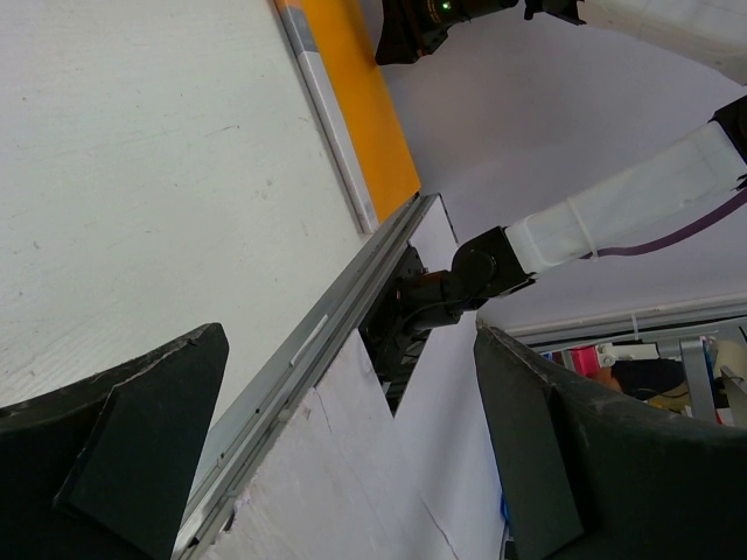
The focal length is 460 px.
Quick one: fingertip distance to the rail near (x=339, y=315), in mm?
286 millimeters
